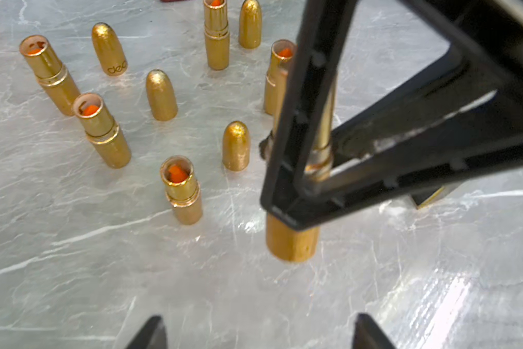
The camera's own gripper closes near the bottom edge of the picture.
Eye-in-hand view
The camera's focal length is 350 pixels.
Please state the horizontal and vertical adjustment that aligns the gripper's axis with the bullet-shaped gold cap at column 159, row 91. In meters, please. left 0.068 / up 0.007
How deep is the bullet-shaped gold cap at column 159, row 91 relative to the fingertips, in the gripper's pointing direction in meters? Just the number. 0.159
